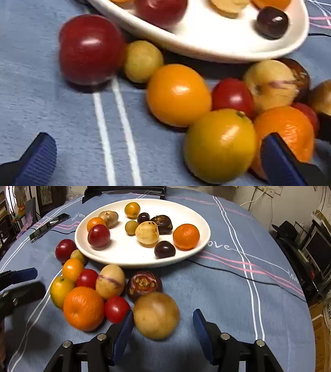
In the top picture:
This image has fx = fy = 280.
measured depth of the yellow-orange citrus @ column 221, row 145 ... 5 inches
